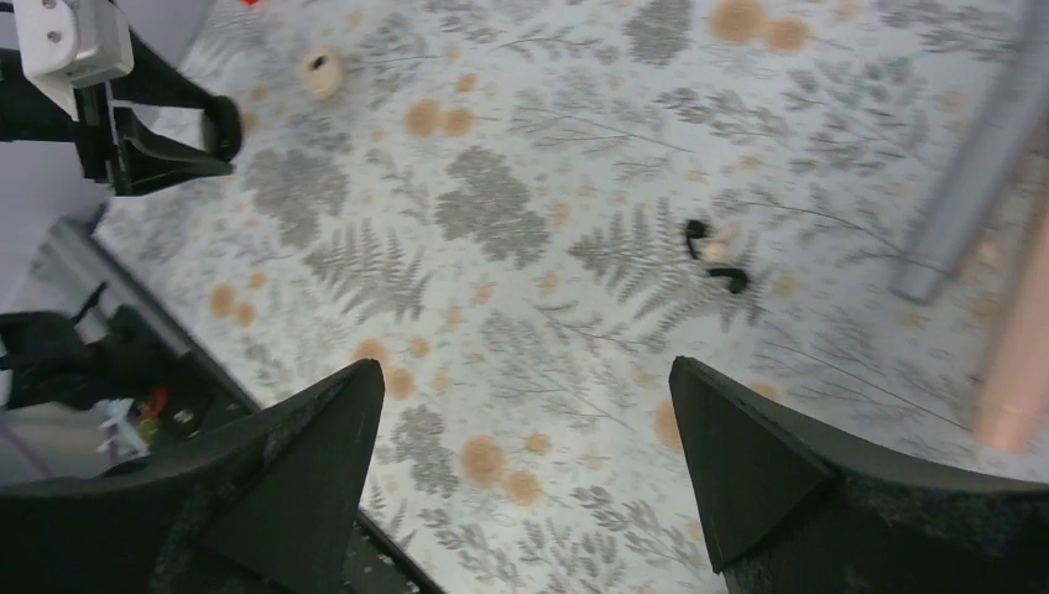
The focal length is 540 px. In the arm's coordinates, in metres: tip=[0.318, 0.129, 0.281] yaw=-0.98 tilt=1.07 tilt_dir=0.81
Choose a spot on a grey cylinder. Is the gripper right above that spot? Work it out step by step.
Grey cylinder: pixel (977, 161)
Where the gripper would land: (665, 378)
Error right in the image ≈ 0.199 m
Error up in the image ≈ 0.131 m
Image right, in the arm's axes = (cos(yaw), sin(yaw)) = (cos(-0.98), sin(-0.98)) = (0.557, -0.830)
Image up, in the arm's axes = (-sin(yaw), cos(yaw)) = (0.830, 0.557)
Move = error right * image right + error up * image up = 0.199 * (0.557, -0.830) + 0.131 * (0.830, 0.557) = (0.220, -0.092) m
New position = tip + move = (0.318, 0.129) + (0.220, -0.092) = (0.538, 0.037) m
Distance to move = sqrt(0.220^2 + (-0.092)^2) = 0.238 m
Lined up (within 0.02 m)? 0.238 >= 0.02, so no
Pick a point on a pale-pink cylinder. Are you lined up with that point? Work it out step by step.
Pale-pink cylinder: pixel (1021, 334)
Where the gripper would land: (665, 378)
Error right in the image ≈ 0.208 m
Error up in the image ≈ 0.023 m
Image right, in the arm's axes = (cos(yaw), sin(yaw)) = (cos(-0.98), sin(-0.98)) = (0.557, -0.830)
Image up, in the arm's axes = (-sin(yaw), cos(yaw)) = (0.830, 0.557)
Move = error right * image right + error up * image up = 0.208 * (0.557, -0.830) + 0.023 * (0.830, 0.557) = (0.135, -0.160) m
New position = tip + move = (0.318, 0.129) + (0.135, -0.160) = (0.453, -0.031) m
Distance to move = sqrt(0.135^2 + (-0.160)^2) = 0.209 m
Lined up (within 0.02 m)? 0.209 >= 0.02, so no
